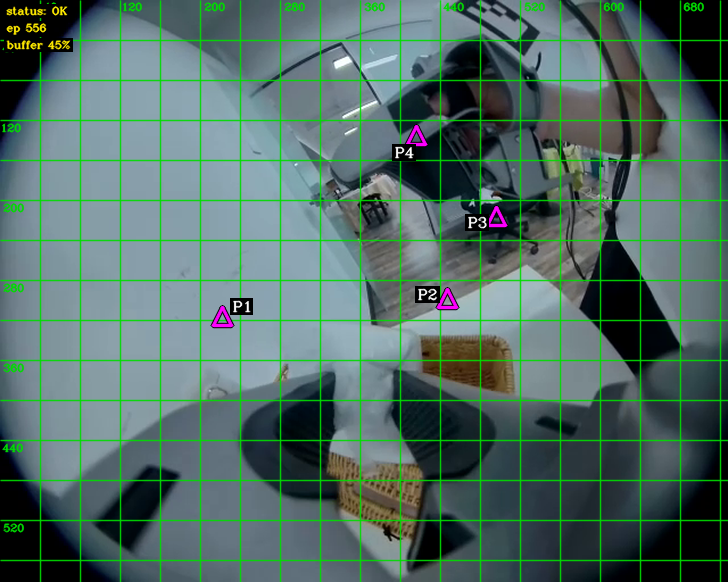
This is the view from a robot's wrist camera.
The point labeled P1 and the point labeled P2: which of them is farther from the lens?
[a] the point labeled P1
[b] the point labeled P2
[b]
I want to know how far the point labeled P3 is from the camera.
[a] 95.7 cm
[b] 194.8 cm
[a]
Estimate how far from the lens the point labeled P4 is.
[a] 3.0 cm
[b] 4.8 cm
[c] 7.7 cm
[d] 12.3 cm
[c]
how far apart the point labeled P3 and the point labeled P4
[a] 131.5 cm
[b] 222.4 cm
[a]
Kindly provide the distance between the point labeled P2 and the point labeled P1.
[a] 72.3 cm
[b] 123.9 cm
[b]
